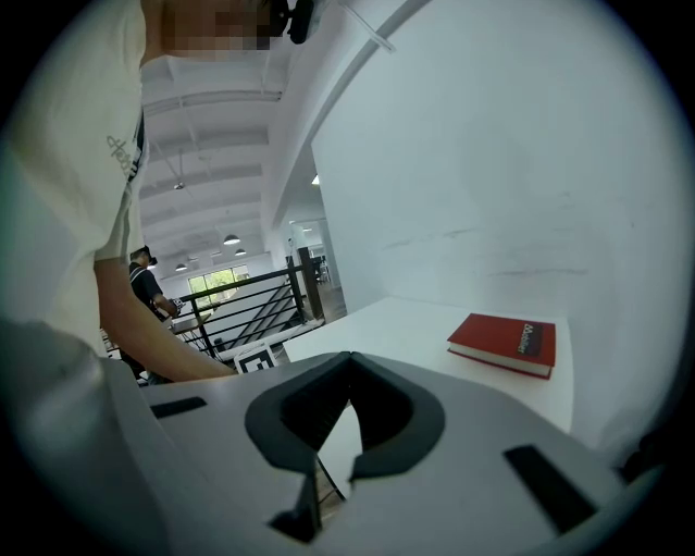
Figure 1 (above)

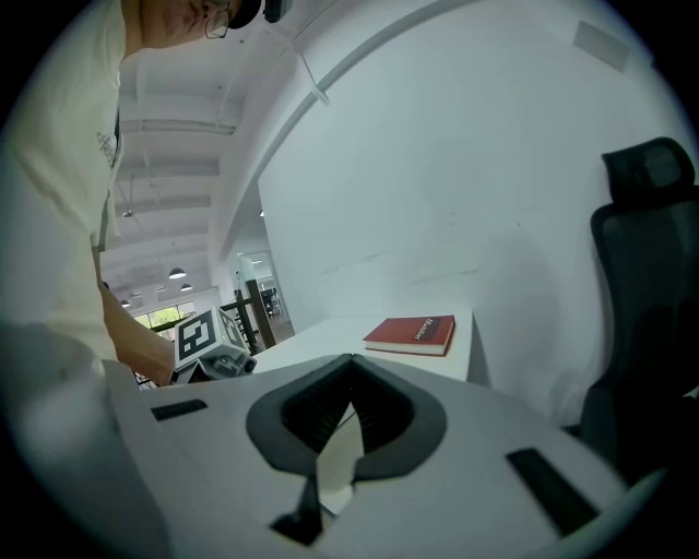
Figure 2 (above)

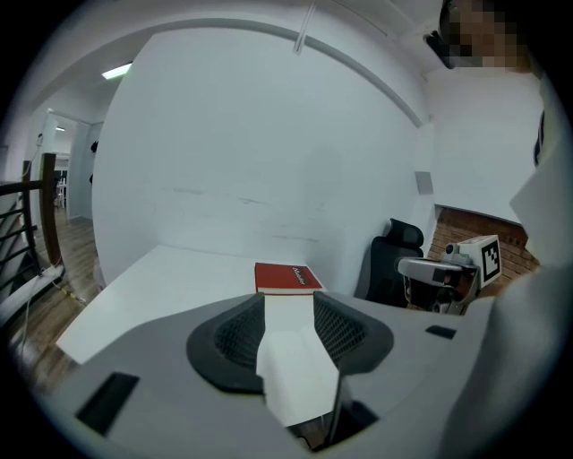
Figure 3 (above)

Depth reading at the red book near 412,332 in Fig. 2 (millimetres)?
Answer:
444 millimetres
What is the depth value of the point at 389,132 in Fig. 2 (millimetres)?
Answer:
527 millimetres
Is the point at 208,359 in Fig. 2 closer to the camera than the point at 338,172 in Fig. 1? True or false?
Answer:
True
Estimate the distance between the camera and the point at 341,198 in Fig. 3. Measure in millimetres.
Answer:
700 millimetres
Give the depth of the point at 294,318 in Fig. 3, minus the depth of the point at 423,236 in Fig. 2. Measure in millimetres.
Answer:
-205 millimetres
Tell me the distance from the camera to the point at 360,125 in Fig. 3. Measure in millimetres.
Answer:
618 millimetres
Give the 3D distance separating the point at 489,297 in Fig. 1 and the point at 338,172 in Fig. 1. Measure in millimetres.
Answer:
1066 millimetres
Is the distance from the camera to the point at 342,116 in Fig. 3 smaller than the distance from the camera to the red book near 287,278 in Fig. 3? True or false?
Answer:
False
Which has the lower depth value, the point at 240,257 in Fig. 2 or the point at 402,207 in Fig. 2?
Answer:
The point at 402,207 in Fig. 2
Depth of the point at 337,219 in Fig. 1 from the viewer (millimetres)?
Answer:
1138 millimetres
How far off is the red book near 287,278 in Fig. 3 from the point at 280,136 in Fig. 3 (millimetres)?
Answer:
610 millimetres
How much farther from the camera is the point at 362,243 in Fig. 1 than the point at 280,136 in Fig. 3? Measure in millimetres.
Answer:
432 millimetres
